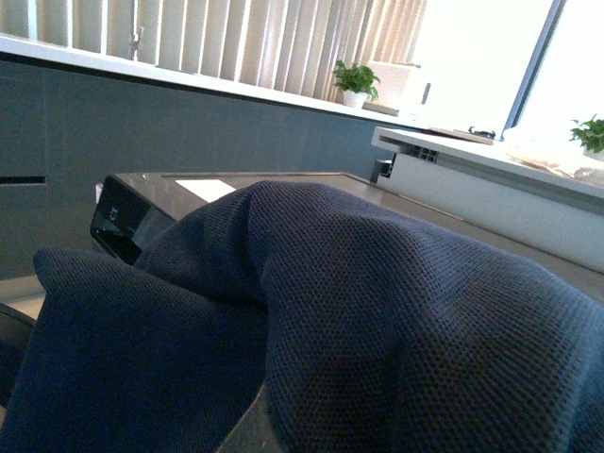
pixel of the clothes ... column 378, row 322
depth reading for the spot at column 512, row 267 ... 71 mm
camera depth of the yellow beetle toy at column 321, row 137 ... Can't see any yellow beetle toy
